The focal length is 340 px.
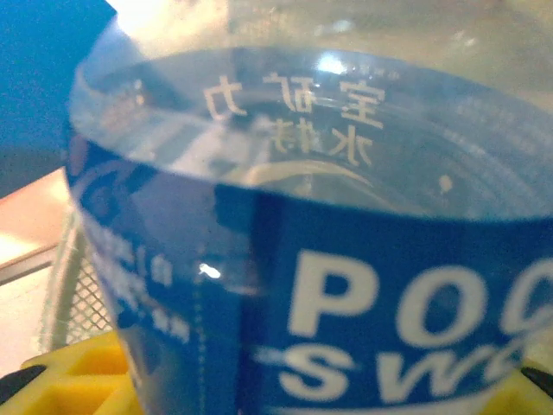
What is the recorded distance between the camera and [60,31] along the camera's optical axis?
0.235 meters

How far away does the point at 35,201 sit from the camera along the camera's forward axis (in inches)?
16.99

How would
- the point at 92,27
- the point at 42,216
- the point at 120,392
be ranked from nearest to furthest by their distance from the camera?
the point at 120,392 < the point at 92,27 < the point at 42,216

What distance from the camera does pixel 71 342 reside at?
0.364 ft

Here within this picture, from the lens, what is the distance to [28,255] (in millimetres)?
572

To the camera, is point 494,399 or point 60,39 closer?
point 494,399

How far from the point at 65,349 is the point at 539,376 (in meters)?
0.092

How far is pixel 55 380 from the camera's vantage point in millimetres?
59

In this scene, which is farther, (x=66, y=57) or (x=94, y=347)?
(x=66, y=57)

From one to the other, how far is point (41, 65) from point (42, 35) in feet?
0.095

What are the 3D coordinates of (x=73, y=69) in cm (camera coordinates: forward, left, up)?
(26.6, 15.9, 10.9)

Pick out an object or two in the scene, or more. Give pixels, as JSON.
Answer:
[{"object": "blue label", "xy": [346, 286]}]

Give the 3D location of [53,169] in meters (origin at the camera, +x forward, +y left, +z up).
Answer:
(0.381, 0.251, 0.043)

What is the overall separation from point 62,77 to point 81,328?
238 mm

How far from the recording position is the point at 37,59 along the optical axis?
251 mm

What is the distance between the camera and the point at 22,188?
40.0 centimetres

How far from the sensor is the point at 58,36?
238mm
